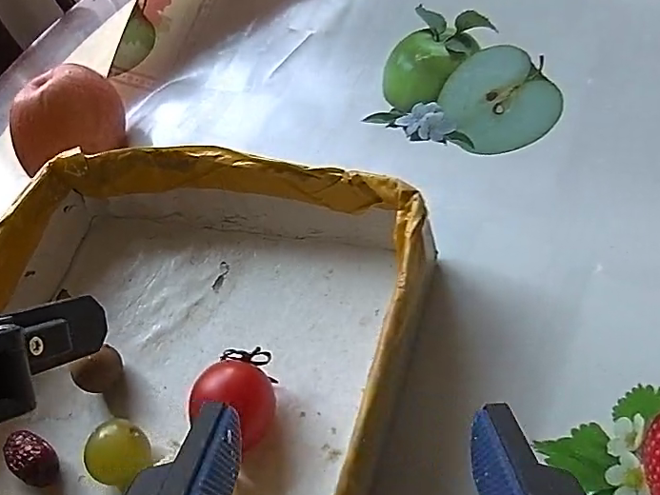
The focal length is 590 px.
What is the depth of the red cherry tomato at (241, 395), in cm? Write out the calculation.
Real span ≈ 2.8 cm
Opposite edges: (204, 372), (274, 415)
Span in the image = √((274 − 204)² + (415 − 372)²) = 82 px
Distance = focal length × real span / span in the image = 590 × 2.8 / 82 = 20.1 cm
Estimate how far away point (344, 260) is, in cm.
23.4
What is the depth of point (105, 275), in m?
0.264
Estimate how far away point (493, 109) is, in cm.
25.5
